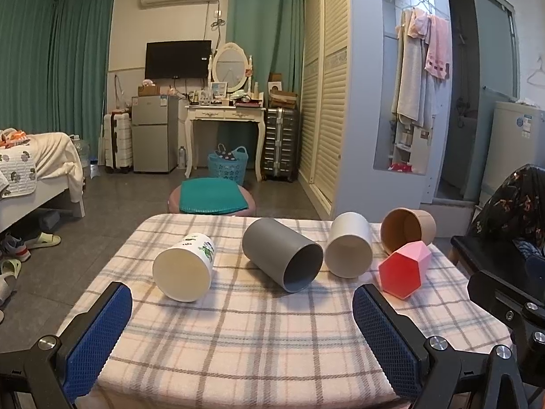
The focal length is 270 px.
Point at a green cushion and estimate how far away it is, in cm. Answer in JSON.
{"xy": [208, 195], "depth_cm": 80.3}
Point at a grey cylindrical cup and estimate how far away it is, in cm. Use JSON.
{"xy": [286, 255], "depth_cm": 31.9}
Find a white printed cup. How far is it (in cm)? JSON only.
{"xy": [183, 267], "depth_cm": 30.3}
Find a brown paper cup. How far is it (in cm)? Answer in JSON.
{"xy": [405, 225], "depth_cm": 43.9}
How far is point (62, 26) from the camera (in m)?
2.460
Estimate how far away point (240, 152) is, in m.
2.328
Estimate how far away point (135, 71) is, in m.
2.720
